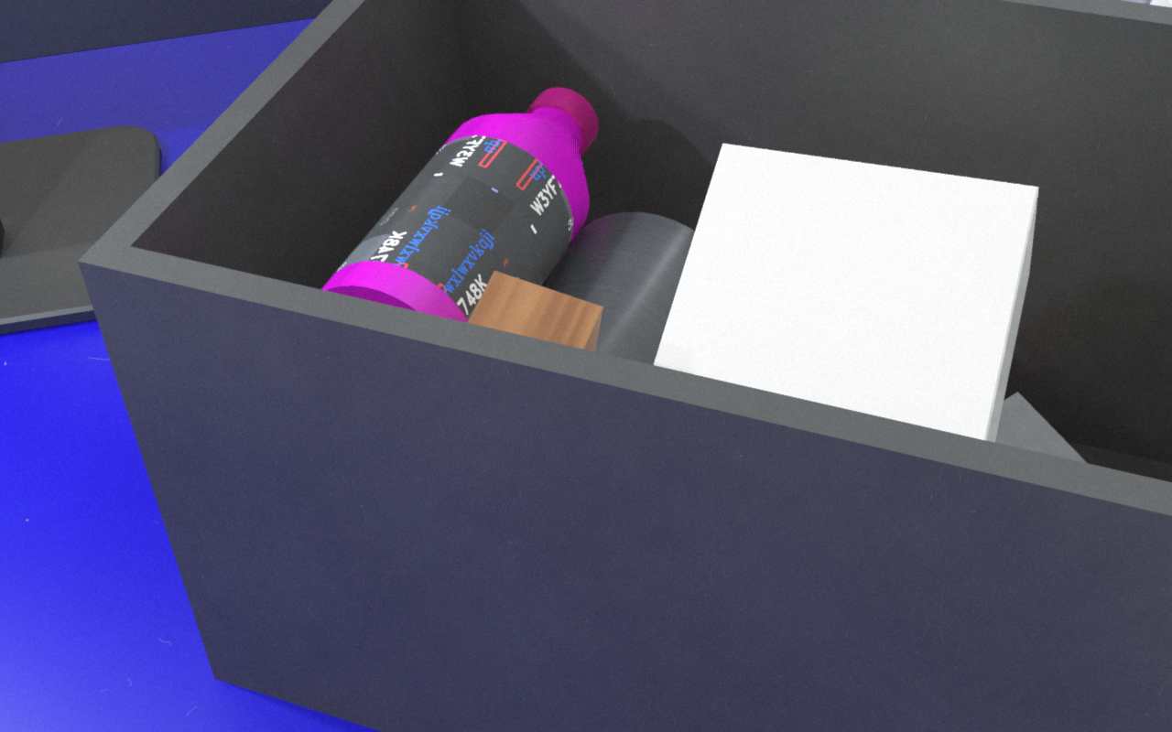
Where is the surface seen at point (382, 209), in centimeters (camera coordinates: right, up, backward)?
(-8.7, 6.7, -74.7)

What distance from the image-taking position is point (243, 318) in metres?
0.563

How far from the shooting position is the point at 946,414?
0.579 m

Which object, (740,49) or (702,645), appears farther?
(740,49)

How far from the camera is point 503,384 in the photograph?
1.752 feet

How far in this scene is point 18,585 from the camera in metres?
0.770

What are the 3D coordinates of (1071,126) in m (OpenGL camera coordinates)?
(0.190, 0.094, -0.686)

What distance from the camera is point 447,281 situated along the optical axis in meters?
0.620

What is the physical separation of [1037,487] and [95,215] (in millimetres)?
631

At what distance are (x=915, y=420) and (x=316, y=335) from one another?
0.198 meters

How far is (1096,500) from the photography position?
47.0 centimetres

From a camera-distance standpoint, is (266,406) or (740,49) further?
(740,49)

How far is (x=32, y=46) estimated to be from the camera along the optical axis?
0.885 metres

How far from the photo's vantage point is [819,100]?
72.4cm

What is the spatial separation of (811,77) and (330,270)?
0.696 feet

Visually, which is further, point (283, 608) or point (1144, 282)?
point (1144, 282)

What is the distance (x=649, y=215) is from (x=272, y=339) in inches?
7.35

